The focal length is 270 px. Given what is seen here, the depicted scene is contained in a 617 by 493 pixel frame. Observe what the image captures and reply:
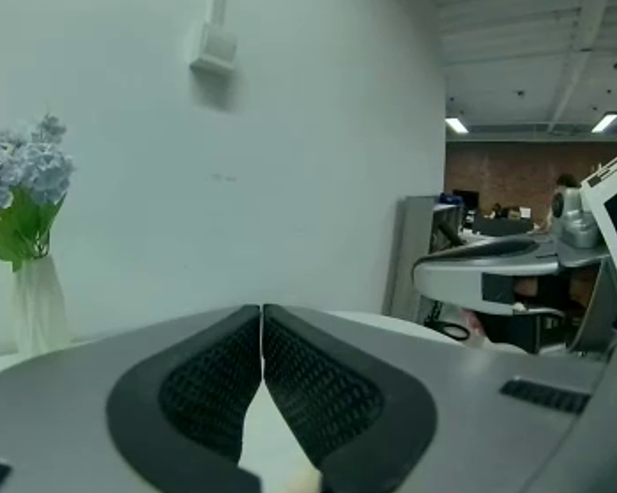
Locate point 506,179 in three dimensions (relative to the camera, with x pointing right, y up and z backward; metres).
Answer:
(3.973, 1.103, -4.770)

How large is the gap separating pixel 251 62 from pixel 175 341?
0.639 metres

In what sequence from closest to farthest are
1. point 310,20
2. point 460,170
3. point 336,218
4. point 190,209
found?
1. point 190,209
2. point 310,20
3. point 336,218
4. point 460,170

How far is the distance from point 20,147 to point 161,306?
437 mm

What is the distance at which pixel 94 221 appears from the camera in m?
0.370

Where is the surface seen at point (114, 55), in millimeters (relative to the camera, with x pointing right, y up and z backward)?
(-329, 314, -300)

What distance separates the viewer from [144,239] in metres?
0.447

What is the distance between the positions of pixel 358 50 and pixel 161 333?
3.556ft

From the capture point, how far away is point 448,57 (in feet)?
7.915

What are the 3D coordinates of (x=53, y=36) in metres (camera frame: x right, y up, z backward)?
(-0.398, 0.312, -0.214)

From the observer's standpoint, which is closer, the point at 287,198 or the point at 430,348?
the point at 430,348

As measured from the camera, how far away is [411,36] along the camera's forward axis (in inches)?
47.26

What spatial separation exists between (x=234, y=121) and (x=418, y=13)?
165.3cm

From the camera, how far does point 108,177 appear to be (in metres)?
0.367

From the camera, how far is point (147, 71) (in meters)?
0.354

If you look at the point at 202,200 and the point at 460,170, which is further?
the point at 460,170

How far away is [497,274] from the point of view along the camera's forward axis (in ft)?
0.539

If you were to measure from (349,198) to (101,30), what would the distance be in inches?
33.67

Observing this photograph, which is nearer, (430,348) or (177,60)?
(430,348)

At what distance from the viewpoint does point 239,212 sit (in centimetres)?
60.1

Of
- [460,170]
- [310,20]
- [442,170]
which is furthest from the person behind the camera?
[460,170]

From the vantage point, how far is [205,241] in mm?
551

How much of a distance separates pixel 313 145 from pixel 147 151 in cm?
47.6
